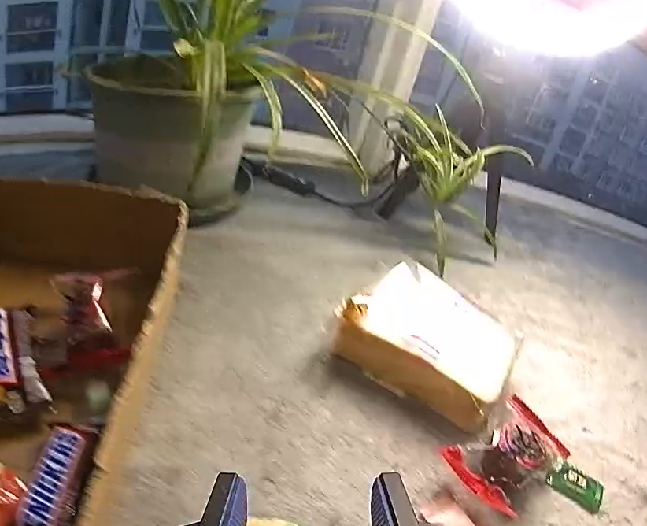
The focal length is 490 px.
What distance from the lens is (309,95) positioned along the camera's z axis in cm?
33.9

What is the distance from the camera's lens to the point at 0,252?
11.70 inches

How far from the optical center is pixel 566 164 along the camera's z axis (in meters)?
0.689

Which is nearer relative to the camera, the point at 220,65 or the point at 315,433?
the point at 315,433

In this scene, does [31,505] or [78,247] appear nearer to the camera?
[31,505]

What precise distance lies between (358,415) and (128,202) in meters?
0.195

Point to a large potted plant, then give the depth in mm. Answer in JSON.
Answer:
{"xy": [168, 138], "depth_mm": 342}

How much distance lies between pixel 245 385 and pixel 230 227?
17.5 centimetres

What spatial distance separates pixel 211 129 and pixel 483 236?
357 mm

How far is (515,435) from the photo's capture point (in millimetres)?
249

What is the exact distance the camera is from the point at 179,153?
35.2 centimetres

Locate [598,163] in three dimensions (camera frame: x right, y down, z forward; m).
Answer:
(0.445, -0.183, 0.696)

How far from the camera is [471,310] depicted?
0.320 m

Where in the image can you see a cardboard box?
[153,343]

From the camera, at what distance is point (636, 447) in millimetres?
304

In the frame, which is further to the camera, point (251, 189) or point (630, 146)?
point (630, 146)

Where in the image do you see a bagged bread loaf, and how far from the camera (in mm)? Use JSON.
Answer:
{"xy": [424, 343], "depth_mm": 288}

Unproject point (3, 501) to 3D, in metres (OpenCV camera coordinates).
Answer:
(-0.132, 0.090, 0.148)

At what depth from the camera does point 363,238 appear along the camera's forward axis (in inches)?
17.62

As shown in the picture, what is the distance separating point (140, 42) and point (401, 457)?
0.503 m
